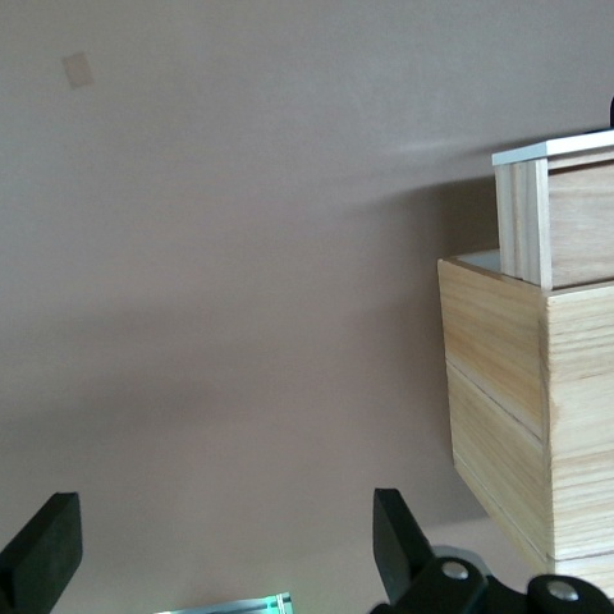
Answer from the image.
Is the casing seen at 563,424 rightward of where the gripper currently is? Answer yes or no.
Yes.
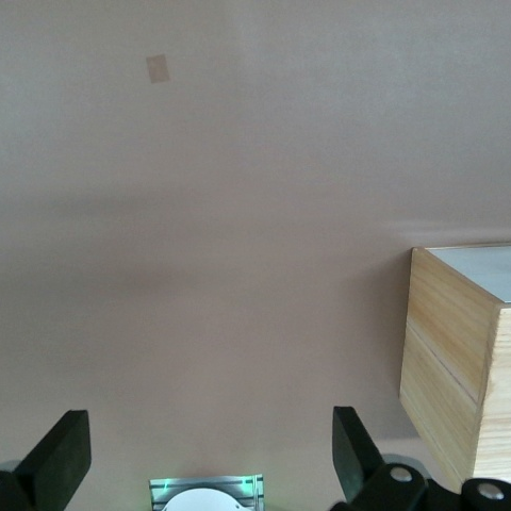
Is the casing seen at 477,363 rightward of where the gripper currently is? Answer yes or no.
Yes.
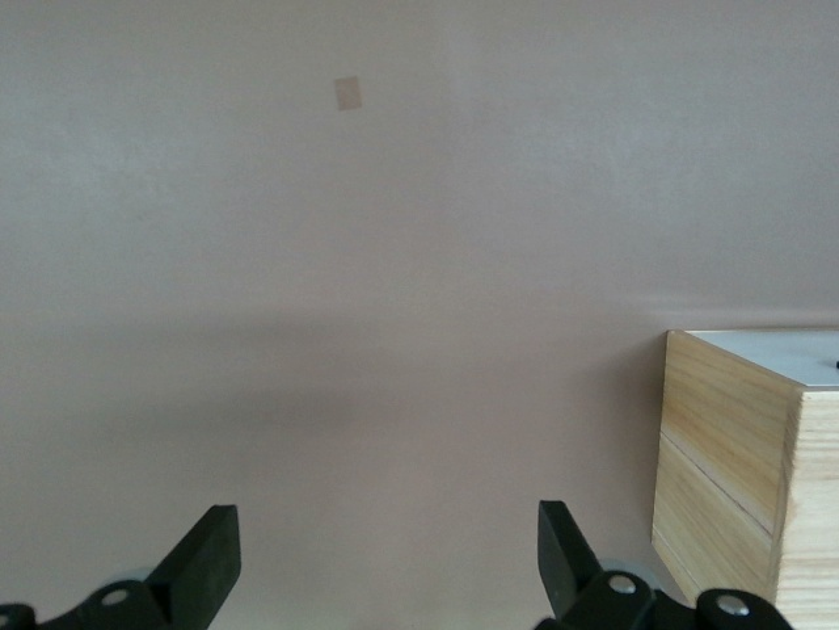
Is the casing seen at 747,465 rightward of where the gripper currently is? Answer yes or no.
Yes.
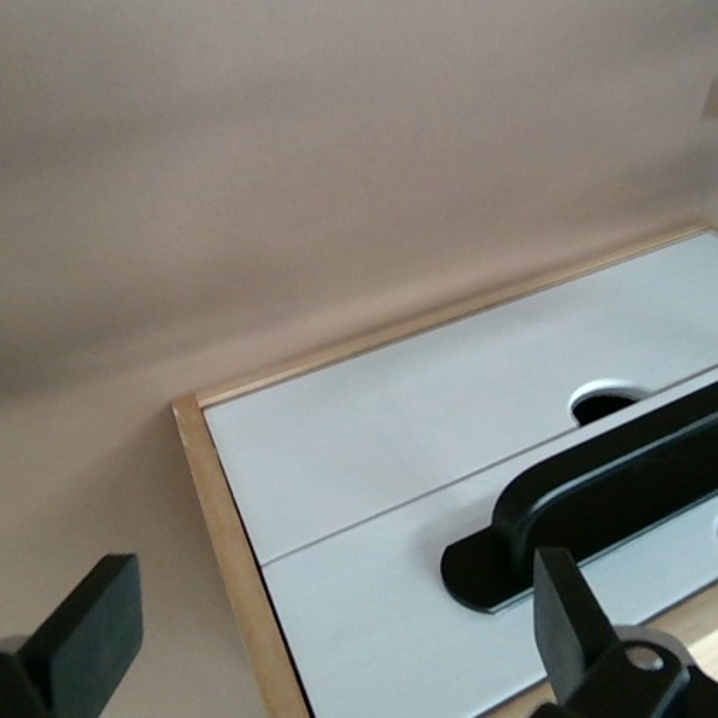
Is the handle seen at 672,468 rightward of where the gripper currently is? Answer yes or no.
Yes.
